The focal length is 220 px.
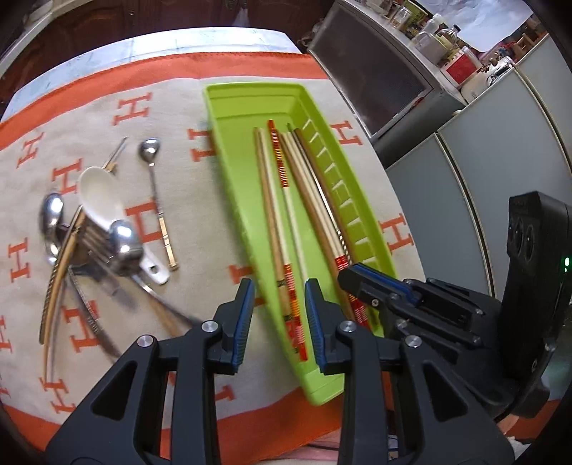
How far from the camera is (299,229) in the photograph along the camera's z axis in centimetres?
20.5

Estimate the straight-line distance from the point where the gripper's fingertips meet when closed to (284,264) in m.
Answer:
0.055

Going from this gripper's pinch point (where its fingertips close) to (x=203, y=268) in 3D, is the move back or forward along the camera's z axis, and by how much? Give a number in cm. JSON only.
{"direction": "forward", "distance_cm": 3.7}

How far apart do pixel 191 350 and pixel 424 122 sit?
0.686 m

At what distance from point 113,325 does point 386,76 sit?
2.604 ft

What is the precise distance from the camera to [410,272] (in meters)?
0.227

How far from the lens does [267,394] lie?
0.482 feet

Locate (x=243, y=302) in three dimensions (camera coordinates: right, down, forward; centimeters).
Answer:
(-1.7, 3.7, 9.9)

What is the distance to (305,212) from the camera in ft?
0.695

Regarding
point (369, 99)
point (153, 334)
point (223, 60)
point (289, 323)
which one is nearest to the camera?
point (153, 334)

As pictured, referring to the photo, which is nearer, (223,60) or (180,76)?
(180,76)

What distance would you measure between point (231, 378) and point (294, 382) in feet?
0.179

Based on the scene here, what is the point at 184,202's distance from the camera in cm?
17.8

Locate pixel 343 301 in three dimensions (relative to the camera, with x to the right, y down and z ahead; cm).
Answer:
(5.9, 7.2, 19.1)

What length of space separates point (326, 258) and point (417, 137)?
1.871ft

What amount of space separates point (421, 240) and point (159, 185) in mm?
639

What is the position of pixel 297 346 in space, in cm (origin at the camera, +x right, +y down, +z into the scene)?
(1.4, 10.4, 16.7)

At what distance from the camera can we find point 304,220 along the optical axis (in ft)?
0.685

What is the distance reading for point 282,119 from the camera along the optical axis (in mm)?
242

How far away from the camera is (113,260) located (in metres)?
0.137

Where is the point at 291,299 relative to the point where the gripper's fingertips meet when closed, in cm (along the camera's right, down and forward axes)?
(1.0, 2.8, 4.6)

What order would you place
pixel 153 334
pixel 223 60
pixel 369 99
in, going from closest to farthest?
pixel 153 334 < pixel 223 60 < pixel 369 99

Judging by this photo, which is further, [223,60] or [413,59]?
[413,59]

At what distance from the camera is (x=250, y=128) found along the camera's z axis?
22.4 cm

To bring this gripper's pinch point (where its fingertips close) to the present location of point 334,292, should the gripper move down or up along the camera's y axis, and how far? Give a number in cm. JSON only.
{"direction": "down", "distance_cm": 2.8}

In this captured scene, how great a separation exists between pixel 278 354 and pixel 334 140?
203 mm

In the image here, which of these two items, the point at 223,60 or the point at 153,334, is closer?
the point at 153,334
